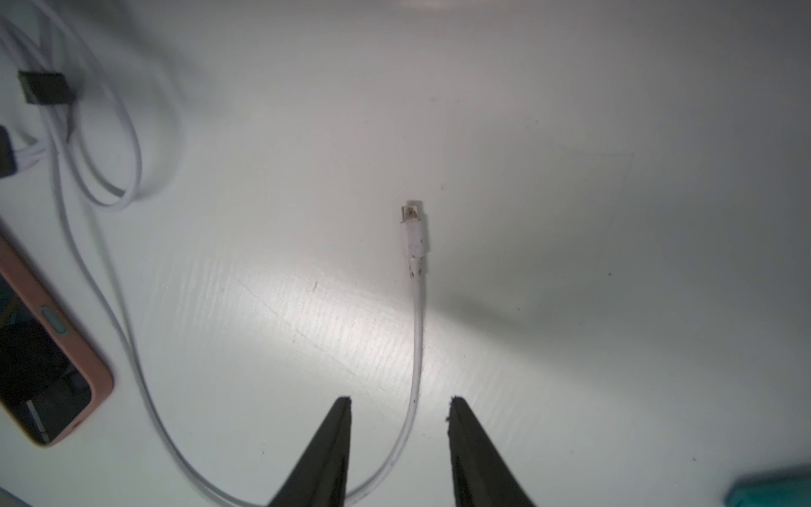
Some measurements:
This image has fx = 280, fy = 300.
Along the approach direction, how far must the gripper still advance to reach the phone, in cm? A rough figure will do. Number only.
6
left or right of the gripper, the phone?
left
